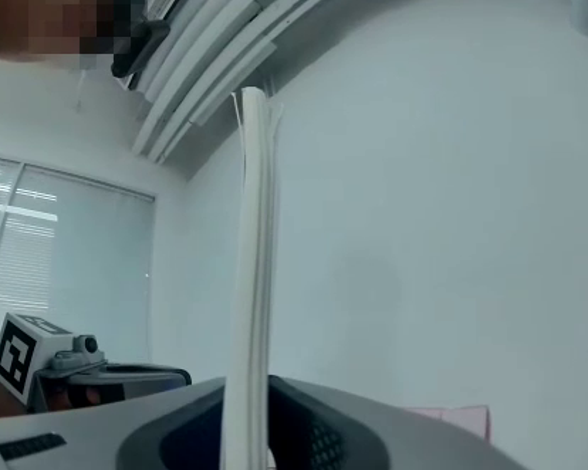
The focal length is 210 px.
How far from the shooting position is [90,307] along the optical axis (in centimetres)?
86.8

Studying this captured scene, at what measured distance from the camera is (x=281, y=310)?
83.3cm

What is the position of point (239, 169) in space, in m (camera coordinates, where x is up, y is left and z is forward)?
(0.404, 0.321, 1.275)

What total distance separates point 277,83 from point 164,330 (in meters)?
1.751

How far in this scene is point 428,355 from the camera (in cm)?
51.3

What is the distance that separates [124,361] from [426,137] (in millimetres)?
1834

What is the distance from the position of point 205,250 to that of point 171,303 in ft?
1.565

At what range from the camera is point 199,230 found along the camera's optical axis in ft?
4.511

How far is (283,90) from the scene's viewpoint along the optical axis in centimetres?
116.4

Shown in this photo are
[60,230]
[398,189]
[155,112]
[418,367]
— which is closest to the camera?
[418,367]

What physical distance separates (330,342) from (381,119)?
819 millimetres

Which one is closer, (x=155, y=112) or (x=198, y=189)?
(x=155, y=112)

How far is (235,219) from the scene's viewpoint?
1174 millimetres

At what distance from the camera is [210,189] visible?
142.3 centimetres

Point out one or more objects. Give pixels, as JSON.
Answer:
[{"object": "notebook", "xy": [252, 270]}]

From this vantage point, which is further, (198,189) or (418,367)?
(198,189)

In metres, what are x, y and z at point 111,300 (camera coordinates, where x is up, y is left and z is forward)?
(-0.369, 1.117, 0.986)

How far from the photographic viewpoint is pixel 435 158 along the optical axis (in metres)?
0.630
